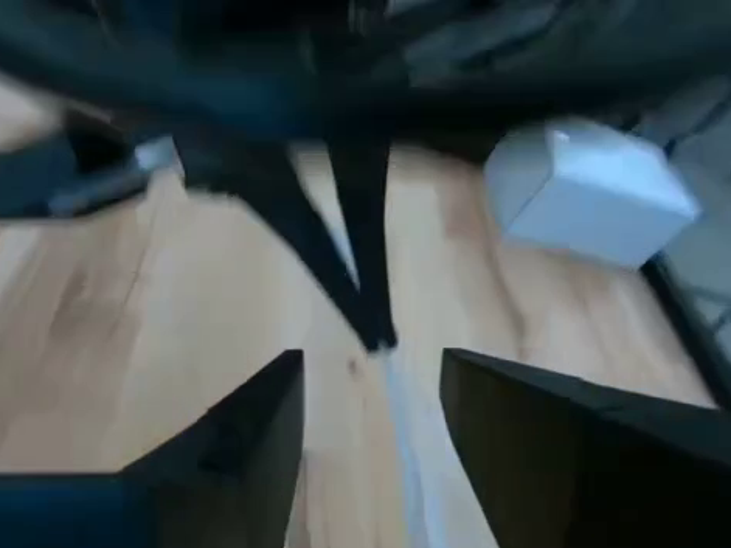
From the end effector fingertips to the white box @ column 588, row 196 it is 39.4 cm.
